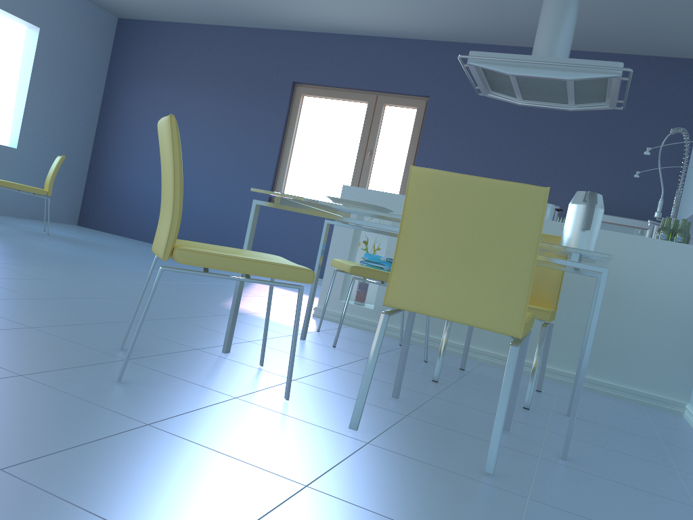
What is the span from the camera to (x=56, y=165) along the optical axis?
16.9 feet

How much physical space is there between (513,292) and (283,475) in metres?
0.70

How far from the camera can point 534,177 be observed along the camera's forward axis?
525 cm

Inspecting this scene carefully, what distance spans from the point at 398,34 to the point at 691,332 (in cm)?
395

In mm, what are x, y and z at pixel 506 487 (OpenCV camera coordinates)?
(367, 522, 1375)

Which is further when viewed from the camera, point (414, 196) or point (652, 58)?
point (652, 58)

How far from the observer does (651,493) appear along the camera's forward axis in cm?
156

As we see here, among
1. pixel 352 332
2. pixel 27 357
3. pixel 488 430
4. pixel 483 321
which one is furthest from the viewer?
pixel 352 332

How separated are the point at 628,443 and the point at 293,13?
495 cm

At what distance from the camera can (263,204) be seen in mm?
2090

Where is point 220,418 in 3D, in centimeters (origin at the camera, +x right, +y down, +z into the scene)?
(-30, 38, 144)

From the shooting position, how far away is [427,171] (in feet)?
4.91

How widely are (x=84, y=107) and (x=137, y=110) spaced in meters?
0.61

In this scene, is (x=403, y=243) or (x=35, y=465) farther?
(x=403, y=243)

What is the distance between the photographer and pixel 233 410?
4.97ft

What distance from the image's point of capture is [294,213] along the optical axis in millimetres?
6104

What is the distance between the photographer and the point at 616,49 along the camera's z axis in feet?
16.4

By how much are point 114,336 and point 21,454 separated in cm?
101

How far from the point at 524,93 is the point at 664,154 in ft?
6.57

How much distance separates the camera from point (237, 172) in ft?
20.9

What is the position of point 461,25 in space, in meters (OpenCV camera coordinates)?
(0.99, -2.02, 5.17)

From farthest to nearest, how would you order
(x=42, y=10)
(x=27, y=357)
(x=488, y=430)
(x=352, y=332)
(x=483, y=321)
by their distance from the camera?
(x=42, y=10) > (x=352, y=332) > (x=488, y=430) > (x=27, y=357) > (x=483, y=321)

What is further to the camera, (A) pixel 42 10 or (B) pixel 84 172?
(B) pixel 84 172
